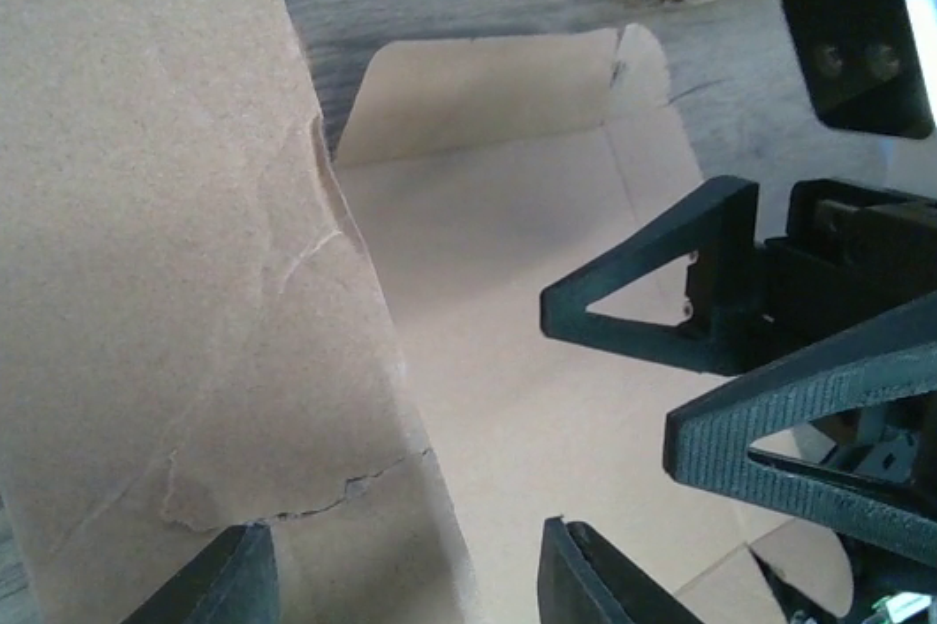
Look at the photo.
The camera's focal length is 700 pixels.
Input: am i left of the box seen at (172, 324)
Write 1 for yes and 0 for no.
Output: 0
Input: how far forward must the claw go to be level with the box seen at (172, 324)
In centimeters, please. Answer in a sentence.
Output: The along-axis distance from the fingertips to the box seen at (172, 324) works out to 2.2 cm.
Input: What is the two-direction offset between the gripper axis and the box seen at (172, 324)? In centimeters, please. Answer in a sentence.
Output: The sideways and vertical offset from the gripper's axis to the box seen at (172, 324) is 3.6 cm to the left and 2.6 cm up.
